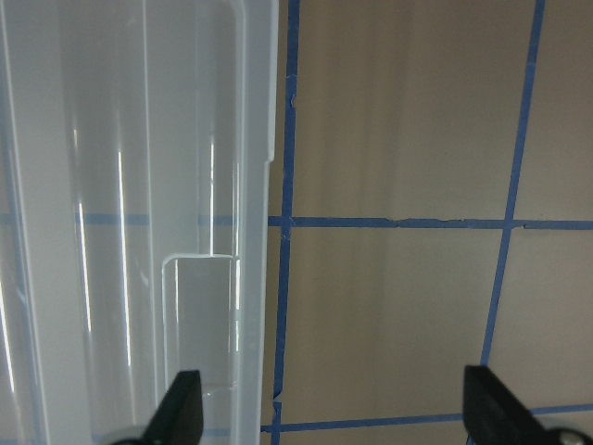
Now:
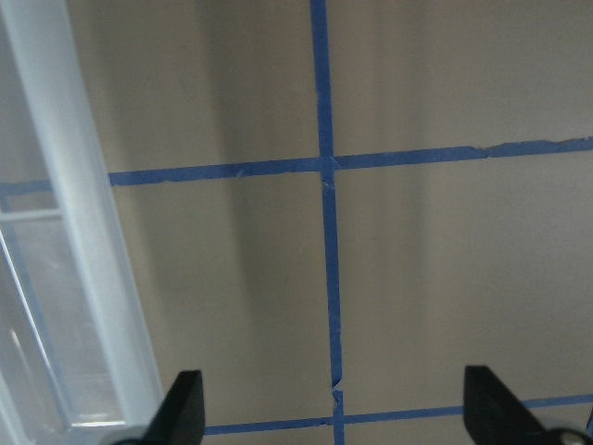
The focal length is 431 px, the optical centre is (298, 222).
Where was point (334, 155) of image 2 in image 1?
[292, 216]
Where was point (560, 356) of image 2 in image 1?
[446, 380]
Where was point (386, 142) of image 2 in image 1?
[329, 210]
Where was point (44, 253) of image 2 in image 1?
[55, 271]
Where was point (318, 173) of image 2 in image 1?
[279, 228]
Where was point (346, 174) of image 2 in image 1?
[299, 230]
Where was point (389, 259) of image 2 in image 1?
[325, 295]
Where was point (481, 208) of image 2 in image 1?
[392, 262]
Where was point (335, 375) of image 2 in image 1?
[277, 388]
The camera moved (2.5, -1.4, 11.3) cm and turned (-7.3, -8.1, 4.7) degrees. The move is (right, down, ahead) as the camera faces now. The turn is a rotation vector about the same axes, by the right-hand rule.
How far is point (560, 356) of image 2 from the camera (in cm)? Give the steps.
Same point in image 1: (446, 380)
Lens distortion: small
Corrected for the turn = (446, 380) rotated by (7.3, 8.1, -4.7) degrees = (522, 313)
Disparity in y = 313 - 356 = -43 px
Pixels from centre = 313 - 222 = 91 px
Depth = (focal length * move down - pixels from centre * move ahead) / disparity = (431 * (-1.4) - 91 * 11.3) / (-43) = (-603.4 - 1028.3) / (-43) = -1631.7 / (-43) = 37.9 cm
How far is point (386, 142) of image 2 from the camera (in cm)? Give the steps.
Same point in image 1: (329, 210)
Lens distortion: small
Corrected for the turn = (329, 210) rotated by (7.3, 8.1, -4.7) degrees = (389, 149)
Disparity in y = 149 - 142 = 7 px, too small to triangulate
Estimated depth ≈ 30.4 cm
